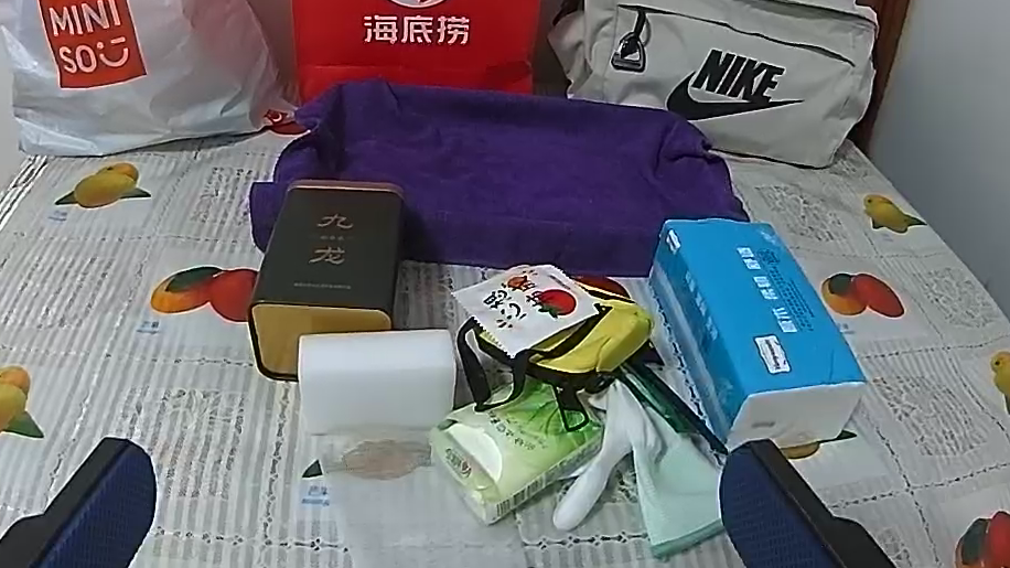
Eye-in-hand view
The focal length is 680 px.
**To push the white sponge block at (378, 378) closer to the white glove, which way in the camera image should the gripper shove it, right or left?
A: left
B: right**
B

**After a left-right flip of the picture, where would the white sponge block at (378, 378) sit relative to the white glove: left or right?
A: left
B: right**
B

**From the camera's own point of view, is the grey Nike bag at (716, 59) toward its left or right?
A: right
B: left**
A

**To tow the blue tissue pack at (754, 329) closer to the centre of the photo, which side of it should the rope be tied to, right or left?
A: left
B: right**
A

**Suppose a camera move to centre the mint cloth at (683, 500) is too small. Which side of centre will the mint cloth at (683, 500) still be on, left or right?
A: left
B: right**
B

